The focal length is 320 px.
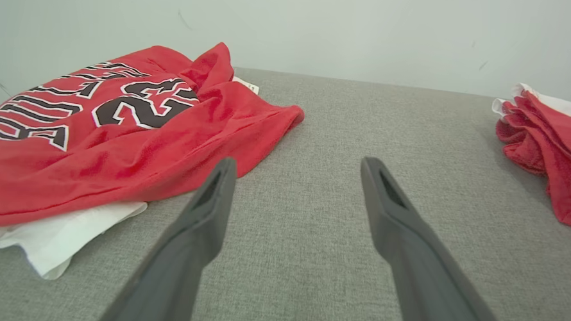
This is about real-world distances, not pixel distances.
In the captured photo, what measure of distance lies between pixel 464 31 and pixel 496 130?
1.011ft

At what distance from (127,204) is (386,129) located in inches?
8.74

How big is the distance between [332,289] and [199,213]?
116 millimetres

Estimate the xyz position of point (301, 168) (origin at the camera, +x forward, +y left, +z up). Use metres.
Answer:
(0.241, -0.012, -0.006)

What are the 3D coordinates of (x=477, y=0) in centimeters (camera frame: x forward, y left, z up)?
(49.0, -32.1, 26.7)

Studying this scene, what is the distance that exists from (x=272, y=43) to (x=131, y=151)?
41.8 centimetres

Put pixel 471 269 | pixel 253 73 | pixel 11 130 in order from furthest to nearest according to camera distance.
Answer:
pixel 253 73 > pixel 11 130 > pixel 471 269

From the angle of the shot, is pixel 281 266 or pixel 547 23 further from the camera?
pixel 547 23

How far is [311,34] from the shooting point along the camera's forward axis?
21.62 inches

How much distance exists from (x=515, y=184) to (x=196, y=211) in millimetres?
257

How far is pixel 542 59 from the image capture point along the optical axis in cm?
53.3

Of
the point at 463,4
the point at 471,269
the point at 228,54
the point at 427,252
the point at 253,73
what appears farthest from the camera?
the point at 463,4

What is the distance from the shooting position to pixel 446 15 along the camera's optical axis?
20.00 inches

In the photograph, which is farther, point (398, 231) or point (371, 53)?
point (371, 53)

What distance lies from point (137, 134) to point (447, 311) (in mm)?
217

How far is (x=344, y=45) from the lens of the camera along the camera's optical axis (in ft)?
1.819

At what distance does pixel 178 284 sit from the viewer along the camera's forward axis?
2.74 inches

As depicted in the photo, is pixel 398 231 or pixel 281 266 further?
pixel 281 266

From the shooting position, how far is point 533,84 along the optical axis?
560mm

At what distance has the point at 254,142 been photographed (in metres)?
0.241

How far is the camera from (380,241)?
0.084 metres

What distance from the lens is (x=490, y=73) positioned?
55.7 centimetres

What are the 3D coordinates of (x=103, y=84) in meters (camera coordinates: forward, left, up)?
(0.270, 0.158, 0.066)
